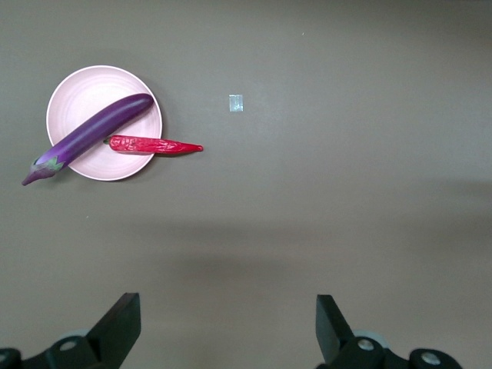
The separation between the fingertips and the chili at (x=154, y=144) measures 406 millimeters.
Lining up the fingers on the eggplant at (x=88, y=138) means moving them 259 millimeters to the left and 115 millimeters up.
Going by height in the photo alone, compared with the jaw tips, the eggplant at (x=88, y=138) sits higher.
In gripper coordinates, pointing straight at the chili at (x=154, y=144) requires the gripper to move up.
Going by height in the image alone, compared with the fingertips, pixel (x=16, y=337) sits lower.
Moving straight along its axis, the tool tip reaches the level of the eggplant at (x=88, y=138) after 345 millimeters.
